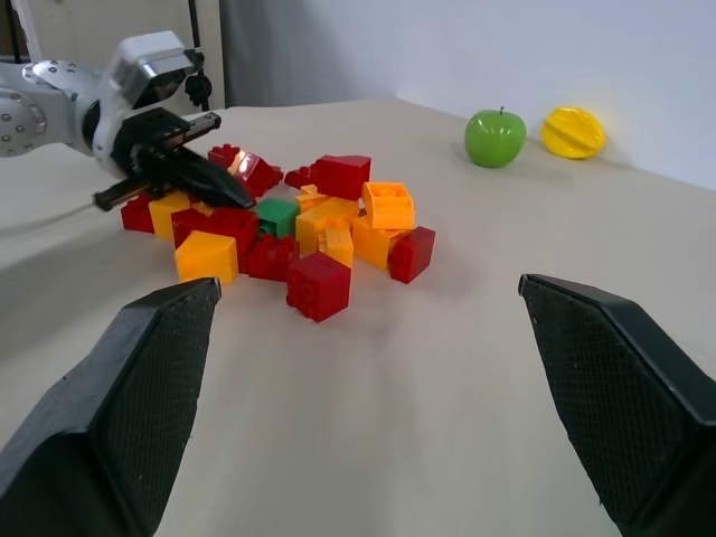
- the spot at [575, 431] z distance from camera: 8.1 cm
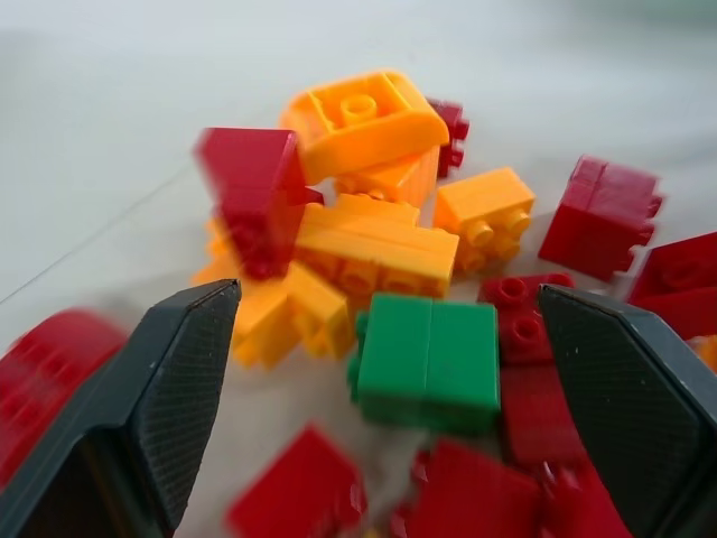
- the spot at [452, 130] z distance from camera: 18.8 cm
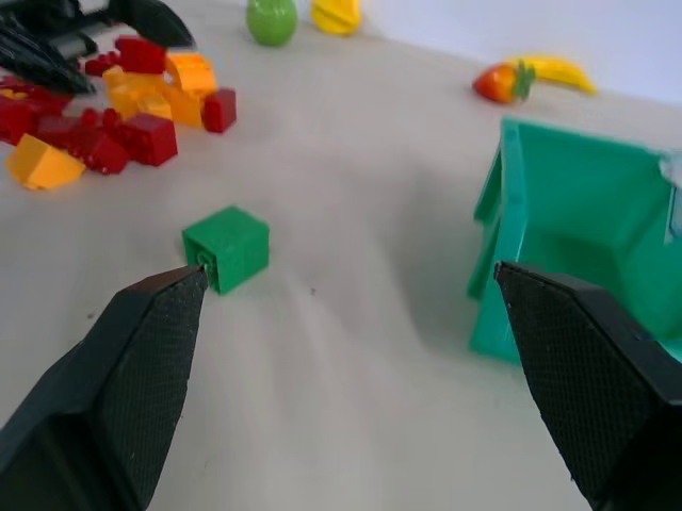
- the spot at [322, 414] z distance from camera: 19.0 cm
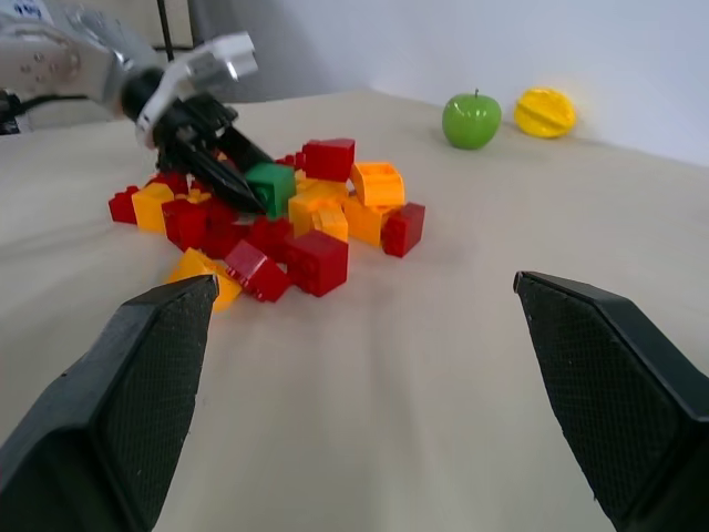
- the spot at [157, 325] z distance from camera: 7.2 cm
